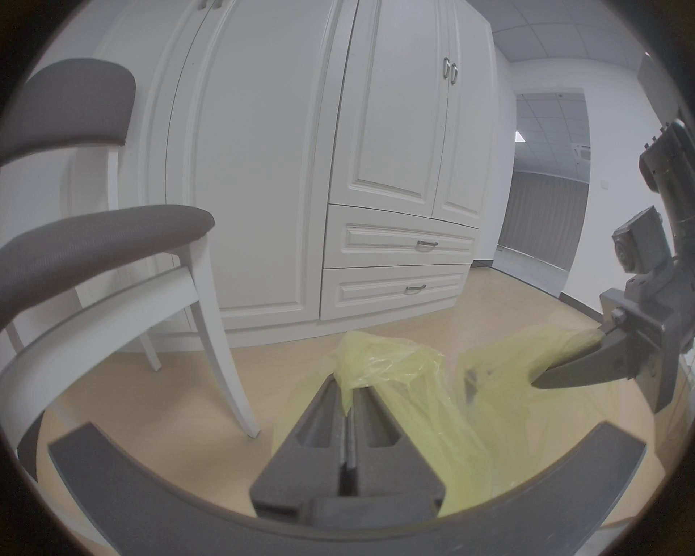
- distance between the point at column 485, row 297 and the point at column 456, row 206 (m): 0.82
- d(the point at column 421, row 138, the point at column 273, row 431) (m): 0.91
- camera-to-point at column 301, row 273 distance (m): 0.52
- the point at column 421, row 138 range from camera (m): 0.50
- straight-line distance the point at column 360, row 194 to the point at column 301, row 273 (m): 0.27
